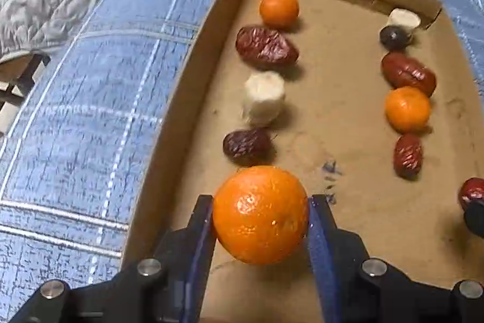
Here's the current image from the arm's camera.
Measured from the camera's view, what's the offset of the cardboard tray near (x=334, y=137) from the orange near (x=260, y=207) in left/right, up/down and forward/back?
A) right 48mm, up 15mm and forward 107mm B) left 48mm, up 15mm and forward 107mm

A) right 48mm, up 15mm and forward 107mm

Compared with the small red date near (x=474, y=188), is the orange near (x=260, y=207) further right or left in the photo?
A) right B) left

B) left

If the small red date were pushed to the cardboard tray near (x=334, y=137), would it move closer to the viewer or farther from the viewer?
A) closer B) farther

B) farther

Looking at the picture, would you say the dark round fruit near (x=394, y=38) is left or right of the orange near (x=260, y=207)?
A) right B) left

A) right

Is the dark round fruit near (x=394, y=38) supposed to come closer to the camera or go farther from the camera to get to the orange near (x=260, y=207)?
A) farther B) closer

B) closer

